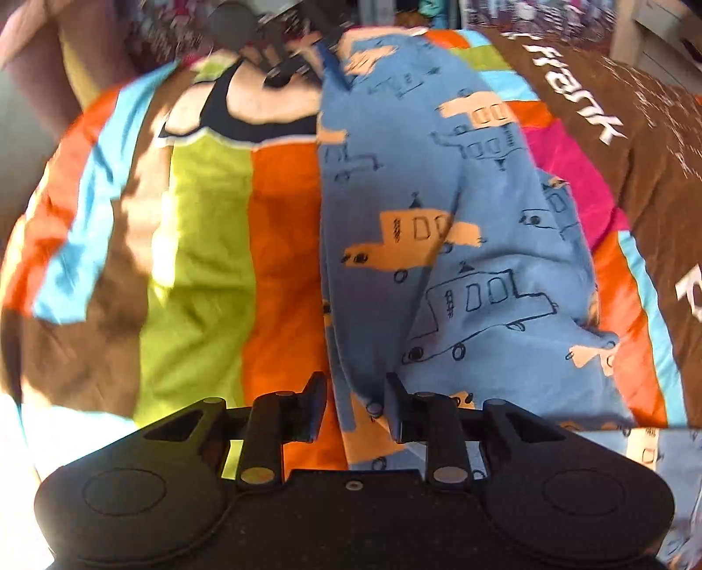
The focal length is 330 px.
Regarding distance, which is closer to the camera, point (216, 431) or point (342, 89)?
point (216, 431)

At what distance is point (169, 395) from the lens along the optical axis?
16.8 cm

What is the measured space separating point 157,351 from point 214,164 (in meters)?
0.17

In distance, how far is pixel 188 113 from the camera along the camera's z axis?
0.886 ft

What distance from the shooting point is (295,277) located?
0.658 ft

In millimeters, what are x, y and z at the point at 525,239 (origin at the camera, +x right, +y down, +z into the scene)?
(110, -41, 191)

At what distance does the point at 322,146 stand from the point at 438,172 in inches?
3.67

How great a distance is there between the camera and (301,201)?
227 millimetres

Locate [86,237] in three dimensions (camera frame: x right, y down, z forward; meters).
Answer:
(-0.251, -0.061, 0.225)

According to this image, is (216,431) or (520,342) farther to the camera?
(520,342)

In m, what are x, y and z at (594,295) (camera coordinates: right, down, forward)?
(0.160, -0.005, 0.178)

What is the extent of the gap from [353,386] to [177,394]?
0.10m

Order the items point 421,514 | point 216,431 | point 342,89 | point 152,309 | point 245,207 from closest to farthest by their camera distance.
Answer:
1. point 421,514
2. point 216,431
3. point 152,309
4. point 245,207
5. point 342,89

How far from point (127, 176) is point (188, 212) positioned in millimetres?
126

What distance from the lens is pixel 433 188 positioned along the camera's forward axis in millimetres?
220

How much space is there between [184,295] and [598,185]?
0.35 meters

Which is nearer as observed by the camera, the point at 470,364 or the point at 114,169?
the point at 470,364

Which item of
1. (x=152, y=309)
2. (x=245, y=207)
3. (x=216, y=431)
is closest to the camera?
(x=216, y=431)

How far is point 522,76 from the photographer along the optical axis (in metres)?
0.30

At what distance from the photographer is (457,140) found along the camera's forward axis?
0.24 meters

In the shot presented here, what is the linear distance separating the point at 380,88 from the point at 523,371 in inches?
10.41

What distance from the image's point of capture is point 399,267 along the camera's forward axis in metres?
0.20

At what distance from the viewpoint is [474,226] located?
0.652 feet
